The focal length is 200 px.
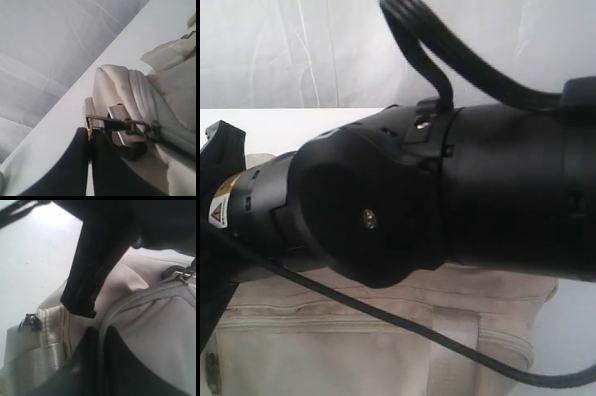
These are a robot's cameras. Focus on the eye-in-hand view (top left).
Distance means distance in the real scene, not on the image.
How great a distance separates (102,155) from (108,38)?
0.672 meters

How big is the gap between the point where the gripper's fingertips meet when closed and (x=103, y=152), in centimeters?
3.3

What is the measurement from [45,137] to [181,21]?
522 mm

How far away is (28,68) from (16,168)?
0.357m

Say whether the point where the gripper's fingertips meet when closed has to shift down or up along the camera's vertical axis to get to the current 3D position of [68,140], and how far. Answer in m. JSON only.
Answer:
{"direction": "down", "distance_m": 0.092}

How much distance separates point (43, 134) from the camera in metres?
0.698

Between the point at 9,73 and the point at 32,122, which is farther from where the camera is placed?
the point at 32,122

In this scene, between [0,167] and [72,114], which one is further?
[0,167]

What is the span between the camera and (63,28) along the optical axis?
2.144ft

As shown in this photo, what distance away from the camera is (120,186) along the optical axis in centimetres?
6.5

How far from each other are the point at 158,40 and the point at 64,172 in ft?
1.596

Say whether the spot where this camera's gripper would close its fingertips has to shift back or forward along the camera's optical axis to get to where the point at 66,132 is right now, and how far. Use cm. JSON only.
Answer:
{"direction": "forward", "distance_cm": 47.5}

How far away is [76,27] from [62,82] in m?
0.223

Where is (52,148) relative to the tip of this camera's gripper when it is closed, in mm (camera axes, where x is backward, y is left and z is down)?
(-486, 133, 126)

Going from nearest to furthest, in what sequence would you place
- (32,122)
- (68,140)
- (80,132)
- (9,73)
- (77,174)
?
(77,174) → (80,132) → (68,140) → (9,73) → (32,122)

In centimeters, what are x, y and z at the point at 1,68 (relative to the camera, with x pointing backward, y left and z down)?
(-68.0, 33.5, -10.1)

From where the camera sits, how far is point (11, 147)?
0.913 meters

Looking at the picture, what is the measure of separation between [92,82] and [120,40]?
0.534 ft

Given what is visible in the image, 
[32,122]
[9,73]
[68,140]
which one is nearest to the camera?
[68,140]

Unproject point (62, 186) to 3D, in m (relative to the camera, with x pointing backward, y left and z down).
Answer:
(-0.064, 0.011, 0.028)

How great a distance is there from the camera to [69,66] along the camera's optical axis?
74.3 centimetres

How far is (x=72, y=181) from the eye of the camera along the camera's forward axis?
0.221 ft

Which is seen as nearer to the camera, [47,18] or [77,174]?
[77,174]

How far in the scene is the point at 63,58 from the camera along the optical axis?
0.719 m

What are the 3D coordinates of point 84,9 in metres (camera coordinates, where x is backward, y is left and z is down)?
(-0.634, 0.042, -0.284)

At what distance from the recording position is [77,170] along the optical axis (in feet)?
0.247

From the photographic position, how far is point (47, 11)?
61.0 centimetres
